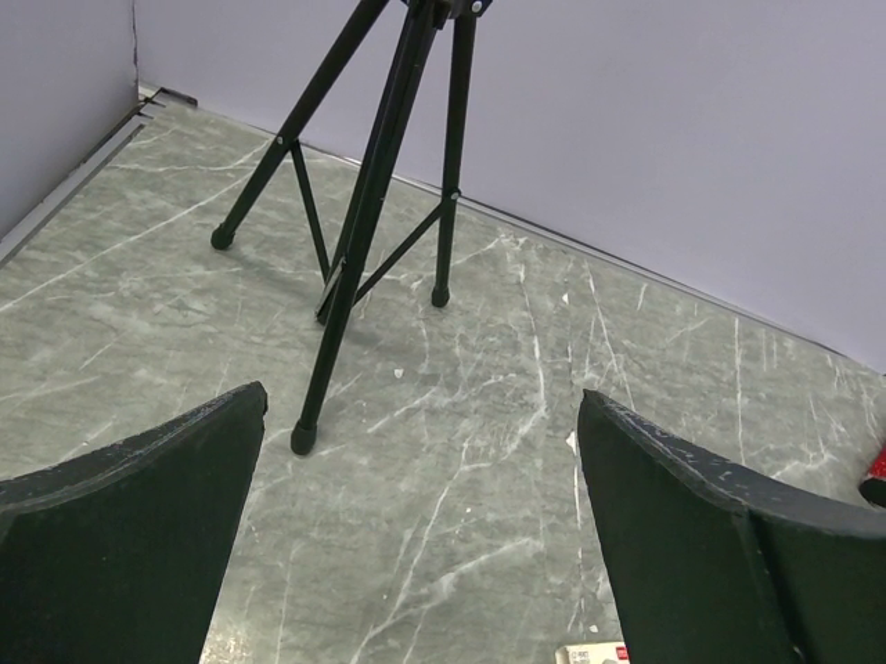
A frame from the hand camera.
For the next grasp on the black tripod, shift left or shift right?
left
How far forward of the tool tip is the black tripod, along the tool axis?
around 20.1 centimeters
